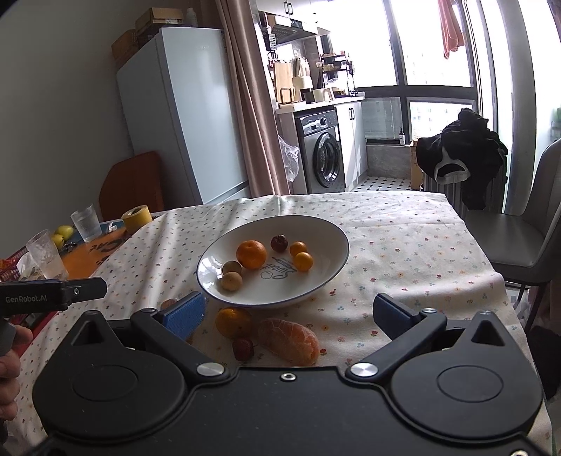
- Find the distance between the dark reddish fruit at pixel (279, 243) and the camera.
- ~39.7 centimeters
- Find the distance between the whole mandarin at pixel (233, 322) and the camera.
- ~25.7 centimeters
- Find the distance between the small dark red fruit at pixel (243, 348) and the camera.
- ~24.1 centimeters
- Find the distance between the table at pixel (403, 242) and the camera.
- ~37.7 centimeters
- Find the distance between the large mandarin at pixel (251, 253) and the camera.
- ~36.3 centimeters
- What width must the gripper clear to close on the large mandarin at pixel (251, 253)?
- ~4.4 centimeters
